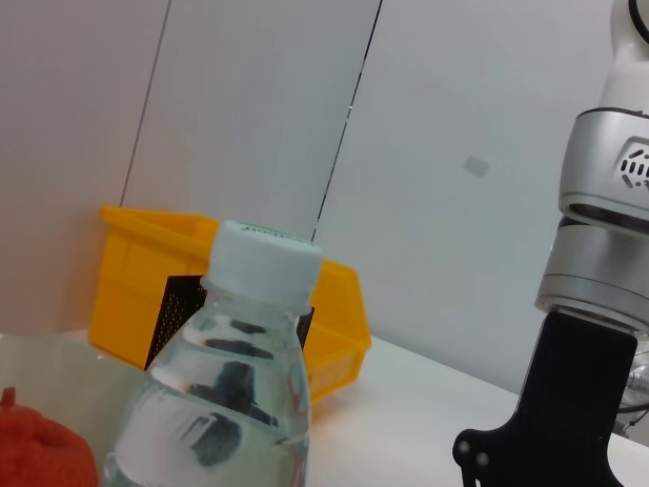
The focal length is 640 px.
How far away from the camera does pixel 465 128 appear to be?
0.873 m

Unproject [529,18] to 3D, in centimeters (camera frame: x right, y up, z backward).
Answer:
(26.3, 29.0, -84.0)

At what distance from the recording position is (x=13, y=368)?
37.6 centimetres

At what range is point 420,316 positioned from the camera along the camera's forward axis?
2.966ft

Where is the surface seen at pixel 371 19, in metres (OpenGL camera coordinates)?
(0.066, 0.314, -0.906)

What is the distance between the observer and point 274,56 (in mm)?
720

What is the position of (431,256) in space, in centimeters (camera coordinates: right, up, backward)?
(14.9, -1.8, -89.4)

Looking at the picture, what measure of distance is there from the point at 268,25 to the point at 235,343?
0.581 meters

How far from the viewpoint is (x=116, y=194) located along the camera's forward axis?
565 millimetres

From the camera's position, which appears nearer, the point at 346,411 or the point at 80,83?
the point at 80,83

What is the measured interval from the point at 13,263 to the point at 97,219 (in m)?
0.084

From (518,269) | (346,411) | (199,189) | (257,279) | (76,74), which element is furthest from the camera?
(518,269)

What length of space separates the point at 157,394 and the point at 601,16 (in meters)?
0.812

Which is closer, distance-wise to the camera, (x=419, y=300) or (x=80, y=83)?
(x=80, y=83)

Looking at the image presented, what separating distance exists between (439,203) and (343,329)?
0.355m

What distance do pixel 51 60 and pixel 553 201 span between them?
24.45 inches

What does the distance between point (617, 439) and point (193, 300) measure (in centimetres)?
57.9

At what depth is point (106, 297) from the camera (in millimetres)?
537

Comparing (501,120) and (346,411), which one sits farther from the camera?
(501,120)

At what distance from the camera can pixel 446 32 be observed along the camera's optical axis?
877mm

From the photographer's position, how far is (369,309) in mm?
931

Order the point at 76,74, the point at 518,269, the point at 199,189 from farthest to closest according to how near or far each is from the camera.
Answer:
the point at 518,269, the point at 199,189, the point at 76,74

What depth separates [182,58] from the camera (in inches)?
23.20
